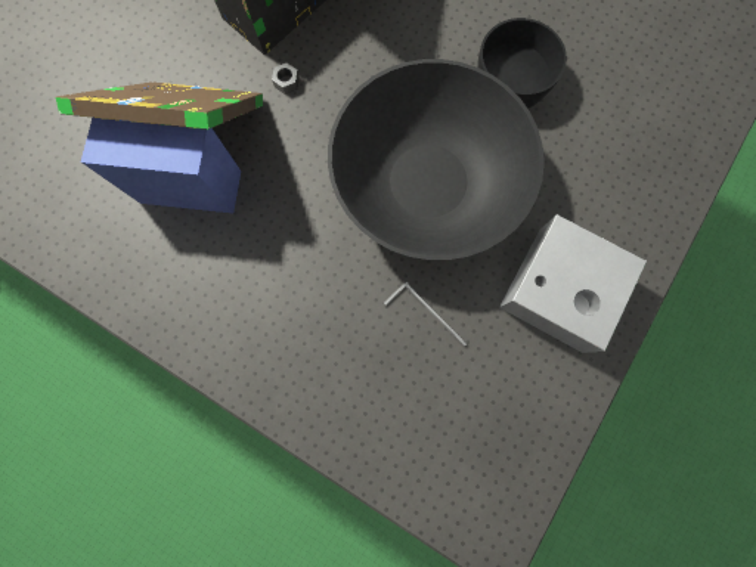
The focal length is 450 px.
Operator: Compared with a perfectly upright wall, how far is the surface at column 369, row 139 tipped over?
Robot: 45 degrees.
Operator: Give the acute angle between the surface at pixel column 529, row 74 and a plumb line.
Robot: 90 degrees.
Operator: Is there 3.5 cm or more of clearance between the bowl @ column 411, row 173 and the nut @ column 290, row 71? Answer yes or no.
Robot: Yes.
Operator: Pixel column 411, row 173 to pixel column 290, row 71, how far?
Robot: 13.2 cm.
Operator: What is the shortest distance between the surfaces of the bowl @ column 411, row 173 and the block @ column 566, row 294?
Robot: 2.3 cm.
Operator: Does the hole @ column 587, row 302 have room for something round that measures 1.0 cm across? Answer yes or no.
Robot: Yes.
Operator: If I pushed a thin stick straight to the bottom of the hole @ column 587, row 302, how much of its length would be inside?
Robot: 1.6 cm.
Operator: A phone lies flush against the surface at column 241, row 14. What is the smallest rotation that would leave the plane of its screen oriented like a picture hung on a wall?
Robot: 0 degrees.
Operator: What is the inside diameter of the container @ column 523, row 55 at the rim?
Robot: 6.3 cm.
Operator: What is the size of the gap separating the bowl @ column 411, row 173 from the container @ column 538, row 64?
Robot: 1.4 cm.
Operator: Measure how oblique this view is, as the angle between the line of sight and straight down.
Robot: 11 degrees.
